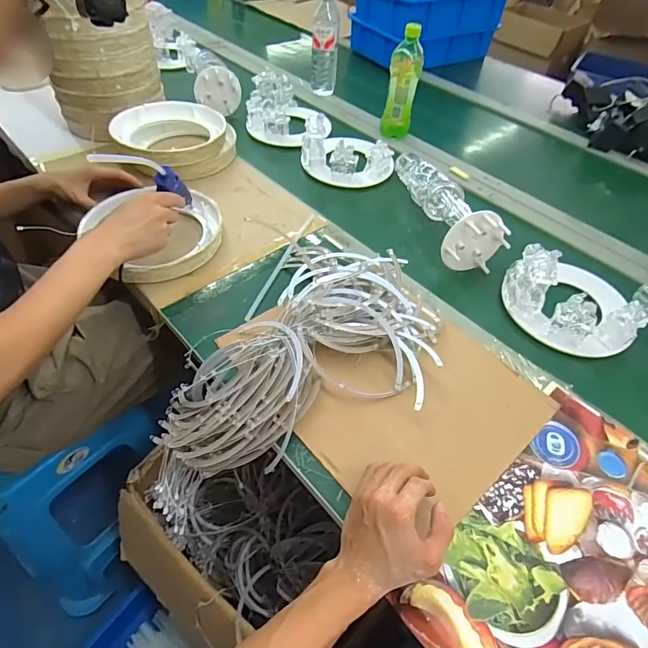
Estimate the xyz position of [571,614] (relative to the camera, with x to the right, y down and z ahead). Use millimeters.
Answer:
(229, 269, 397)

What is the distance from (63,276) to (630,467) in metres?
0.70

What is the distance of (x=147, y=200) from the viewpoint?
60.1 cm

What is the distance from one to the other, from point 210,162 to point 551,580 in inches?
32.03

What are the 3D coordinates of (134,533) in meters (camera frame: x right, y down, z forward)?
(-0.343, 0.379, 0.775)

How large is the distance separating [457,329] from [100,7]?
24.84 inches

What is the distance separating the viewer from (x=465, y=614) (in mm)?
387

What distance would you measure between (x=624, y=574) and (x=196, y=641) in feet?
2.17

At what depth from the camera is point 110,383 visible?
2.246 feet

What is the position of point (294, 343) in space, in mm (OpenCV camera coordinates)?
(-35, 23, 509)

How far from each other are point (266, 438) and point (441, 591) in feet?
0.74

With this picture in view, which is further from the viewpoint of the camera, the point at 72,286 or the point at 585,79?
the point at 585,79

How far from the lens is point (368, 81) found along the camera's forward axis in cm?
132.5

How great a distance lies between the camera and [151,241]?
1.993ft

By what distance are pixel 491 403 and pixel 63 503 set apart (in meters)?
1.14

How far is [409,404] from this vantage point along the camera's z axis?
0.52m

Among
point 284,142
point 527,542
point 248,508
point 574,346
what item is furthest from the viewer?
point 284,142

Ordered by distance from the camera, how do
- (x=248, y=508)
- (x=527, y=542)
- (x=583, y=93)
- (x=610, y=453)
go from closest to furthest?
(x=527, y=542) < (x=610, y=453) < (x=248, y=508) < (x=583, y=93)

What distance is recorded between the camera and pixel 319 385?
20.71 inches

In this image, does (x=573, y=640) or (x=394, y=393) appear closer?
(x=573, y=640)

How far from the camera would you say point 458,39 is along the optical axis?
1.21m

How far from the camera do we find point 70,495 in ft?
3.81

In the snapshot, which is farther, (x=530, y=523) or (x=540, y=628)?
(x=530, y=523)
